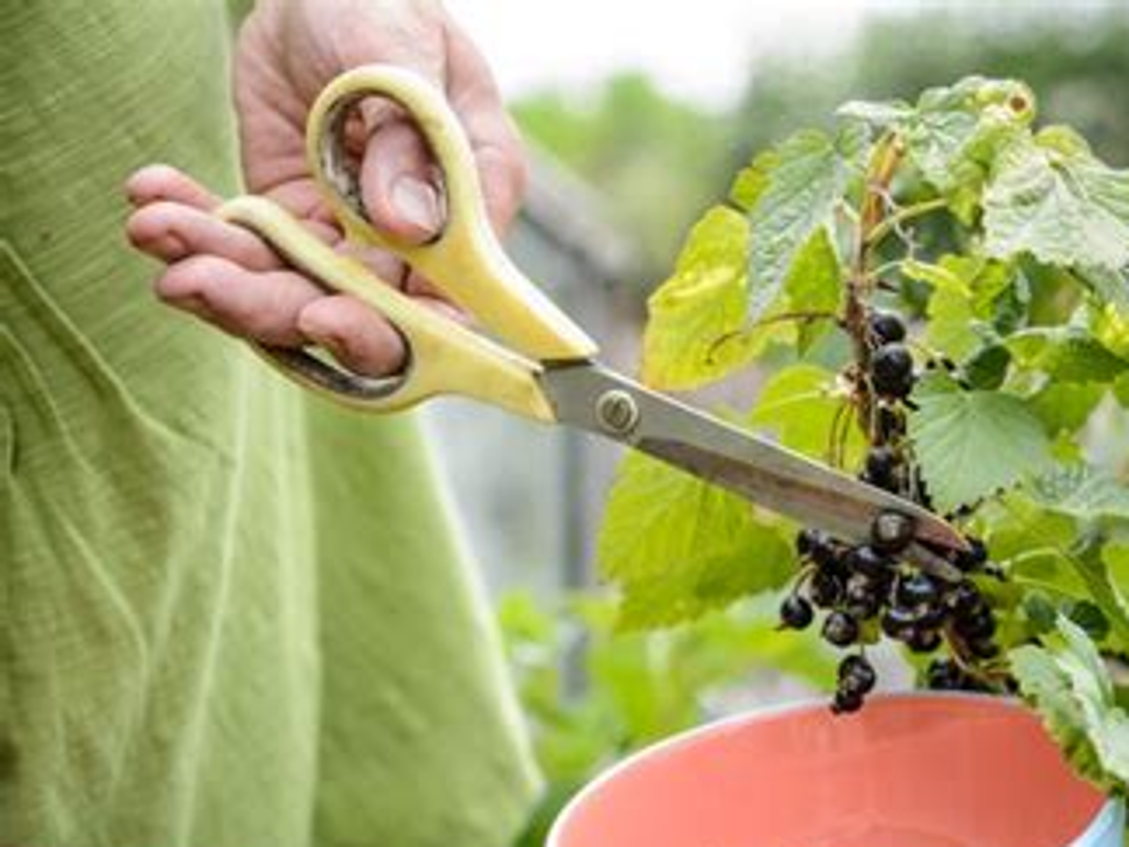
[request] Could you figure out which of the spot at (29,388) and the cut berry cluster at (876,566) is farther away?
[reply] spot at (29,388)
[request] How far does the scissor blade at (736,458) lie from the point of view of this shot? Report lengths in inches.
[reply] 36.3
[request] Distance of the spot at (423,196) from camera < 22 inches? (yes/no)
[reply] no
[request] Taking 20 inches as the threshold, is the spot at (57,315) beyond it from the camera? (yes/no)
[reply] yes
[request] Would you say the spot at (12,287) lies more than 18 inches from where the camera is? (yes/no)
[reply] yes
